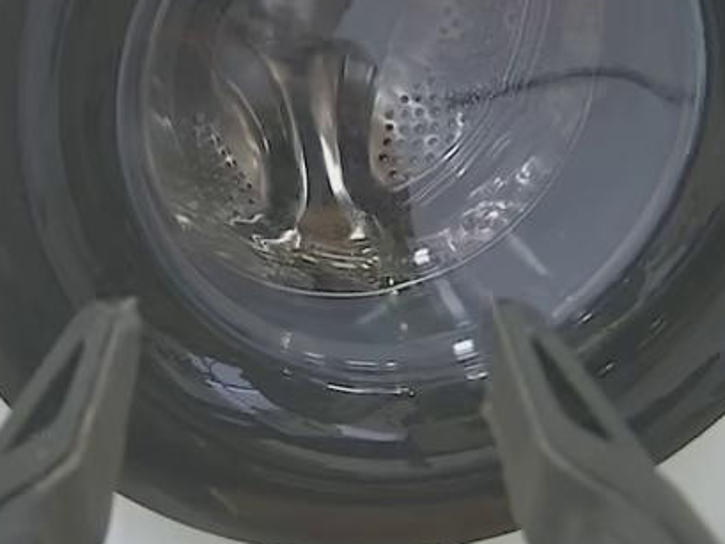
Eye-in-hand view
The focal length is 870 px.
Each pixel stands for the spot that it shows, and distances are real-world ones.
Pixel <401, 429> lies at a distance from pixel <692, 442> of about 176 mm.
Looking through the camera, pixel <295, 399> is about 473 mm away.
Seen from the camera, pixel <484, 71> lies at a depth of 459 mm.
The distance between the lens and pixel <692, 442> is 524 mm.
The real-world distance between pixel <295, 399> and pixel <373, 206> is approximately 115 mm.
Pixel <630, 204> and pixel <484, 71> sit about 112 mm from each other.
